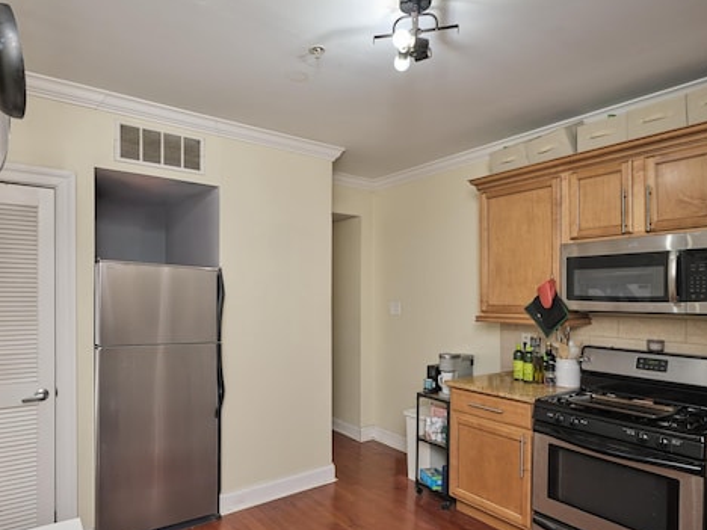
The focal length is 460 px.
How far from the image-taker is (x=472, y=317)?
3.92 m

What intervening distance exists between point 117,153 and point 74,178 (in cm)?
31

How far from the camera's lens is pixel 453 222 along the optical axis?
4.07 meters

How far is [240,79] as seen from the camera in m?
2.57

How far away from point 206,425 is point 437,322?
2.19 m

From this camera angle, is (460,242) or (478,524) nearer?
(478,524)

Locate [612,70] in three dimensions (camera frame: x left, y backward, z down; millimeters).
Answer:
(-1364, -2657, -1026)

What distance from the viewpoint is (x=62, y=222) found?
252cm

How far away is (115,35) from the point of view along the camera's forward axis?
2107 mm

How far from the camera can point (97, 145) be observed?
2701 mm

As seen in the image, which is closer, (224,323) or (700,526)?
(700,526)

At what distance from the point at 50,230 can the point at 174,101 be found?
107cm

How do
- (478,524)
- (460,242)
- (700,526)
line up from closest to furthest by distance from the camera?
(700,526)
(478,524)
(460,242)

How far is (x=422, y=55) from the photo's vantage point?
200 cm

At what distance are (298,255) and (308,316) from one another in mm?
481

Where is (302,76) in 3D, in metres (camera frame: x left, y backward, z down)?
(0.28, -2.56, -1.02)

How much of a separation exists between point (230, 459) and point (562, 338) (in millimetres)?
2446

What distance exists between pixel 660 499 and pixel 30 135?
3.68m

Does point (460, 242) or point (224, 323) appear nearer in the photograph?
point (224, 323)

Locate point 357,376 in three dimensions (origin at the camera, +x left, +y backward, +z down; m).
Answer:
(-0.03, -4.74, 1.17)

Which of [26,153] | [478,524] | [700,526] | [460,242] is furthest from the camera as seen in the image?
[460,242]

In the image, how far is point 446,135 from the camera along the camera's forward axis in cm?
355

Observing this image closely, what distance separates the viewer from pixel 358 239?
4789 mm
